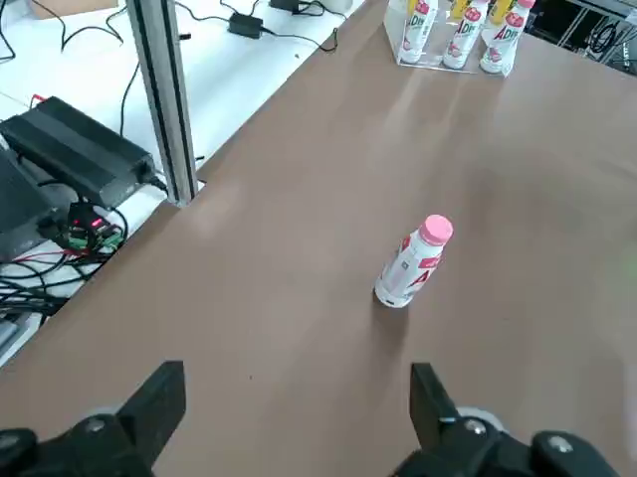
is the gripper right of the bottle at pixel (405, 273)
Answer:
no
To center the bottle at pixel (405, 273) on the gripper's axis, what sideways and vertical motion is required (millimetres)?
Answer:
The alignment correction needed for the bottle at pixel (405, 273) in gripper coordinates is 127 millimetres right and 45 millimetres down.
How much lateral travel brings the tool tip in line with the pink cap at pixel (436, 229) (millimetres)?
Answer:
155 millimetres right to line up with the pink cap at pixel (436, 229).
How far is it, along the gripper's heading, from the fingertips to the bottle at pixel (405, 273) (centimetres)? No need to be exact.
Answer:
41 centimetres.
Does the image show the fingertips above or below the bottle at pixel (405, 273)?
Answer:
In the image, the fingertips are below the bottle at pixel (405, 273).
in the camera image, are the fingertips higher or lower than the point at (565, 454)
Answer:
In the camera image, the fingertips appear higher than the point at (565, 454).
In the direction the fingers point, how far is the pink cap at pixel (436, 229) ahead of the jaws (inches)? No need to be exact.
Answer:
Estimated 14 inches.
